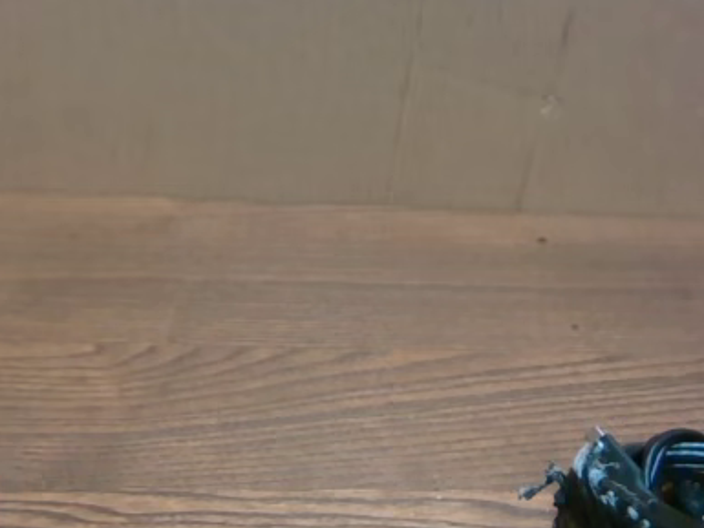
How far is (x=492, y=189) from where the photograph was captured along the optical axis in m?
0.658

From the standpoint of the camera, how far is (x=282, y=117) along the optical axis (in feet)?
1.916

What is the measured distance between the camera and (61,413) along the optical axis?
1.041 ft

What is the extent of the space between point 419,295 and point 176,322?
0.195 m

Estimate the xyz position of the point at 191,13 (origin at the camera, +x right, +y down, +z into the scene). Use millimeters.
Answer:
(-146, -227, 527)

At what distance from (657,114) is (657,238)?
12.7 centimetres

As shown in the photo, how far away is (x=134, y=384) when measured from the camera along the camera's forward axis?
13.69 inches

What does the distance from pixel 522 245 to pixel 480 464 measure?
304mm

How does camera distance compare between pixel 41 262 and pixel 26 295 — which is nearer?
pixel 26 295

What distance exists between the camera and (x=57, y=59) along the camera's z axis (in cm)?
52.1

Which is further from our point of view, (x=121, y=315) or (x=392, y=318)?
(x=392, y=318)

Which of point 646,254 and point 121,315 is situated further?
point 646,254

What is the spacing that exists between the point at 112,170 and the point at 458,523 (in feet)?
1.512

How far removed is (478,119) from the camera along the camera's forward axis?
0.620m

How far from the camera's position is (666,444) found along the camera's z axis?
33.0cm

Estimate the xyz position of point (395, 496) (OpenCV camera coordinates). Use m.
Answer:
(0.022, 0.119, 0.306)

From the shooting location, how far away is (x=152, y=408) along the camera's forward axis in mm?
333
